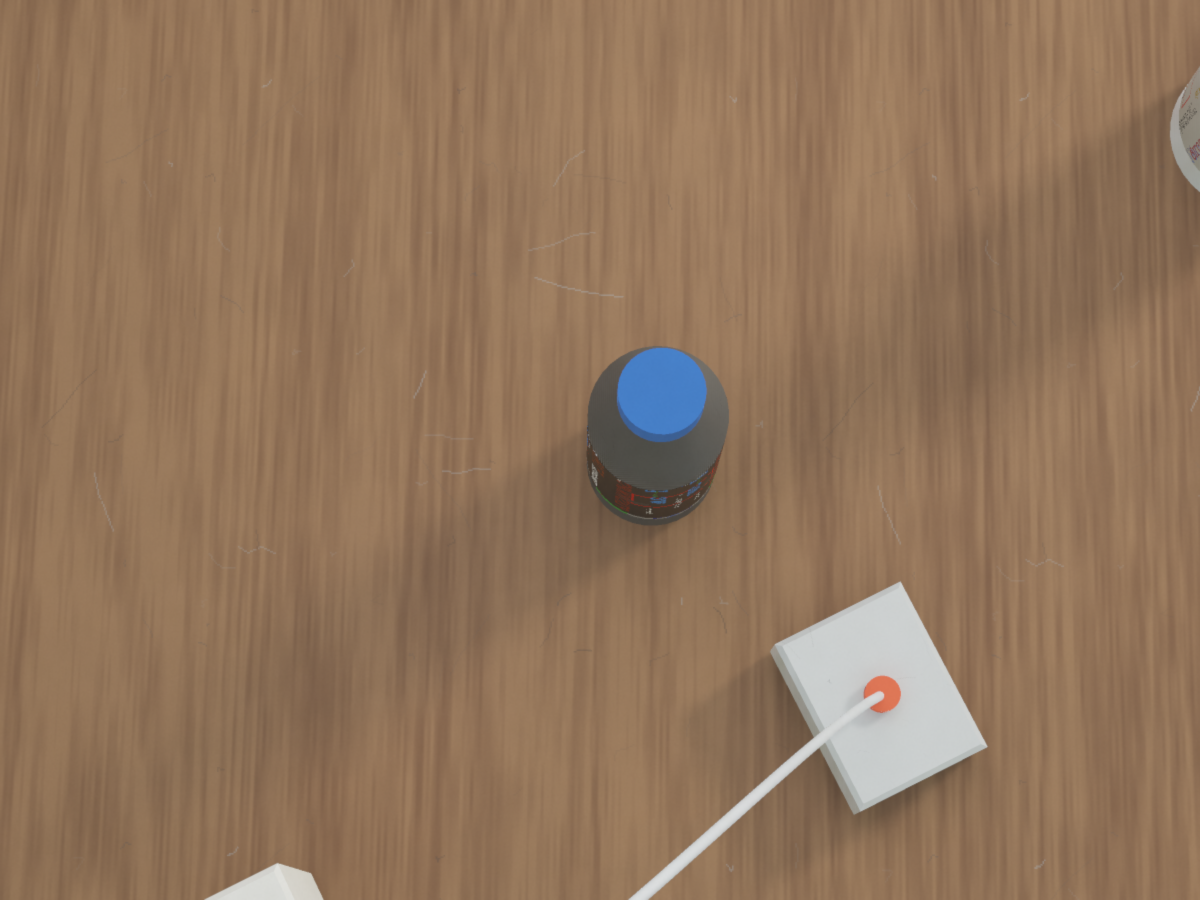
Question: What's the distance to the bottle at x=655, y=434 from the camera position, in mm? No need to be exact.
Answer: 835 mm

Question: Report the depth value at point x=657, y=339. Use mm. No need to be exact.
Answer: 968 mm

Question: Give me the direct distance from the bottle at x=655, y=434 to point x=100, y=331. Use mm. No need to be exact.
Answer: 254 mm

Question: What is the depth value of point x=1114, y=463, in mm? No need to be exact.
Answer: 960 mm

Question: Compute the depth of point x=707, y=838 in camera coordinates. Use mm. No need to be exact.
Answer: 703 mm

